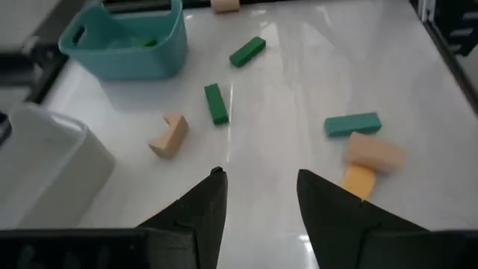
### Which is nearer the left edge of the frame, the tan block at (x=370, y=152) or the green bar at (x=218, y=110)?
The green bar.

### If detections are sorted by top-left-origin y in descending order, which comes first, the tan block at (x=370, y=152) or the green bar at (x=218, y=110)?
The tan block.

### If this photo were flipped top-to-bottom, would the green bar at (x=218, y=110) be to the right or left of the tan block at (x=370, y=152)?
Left.

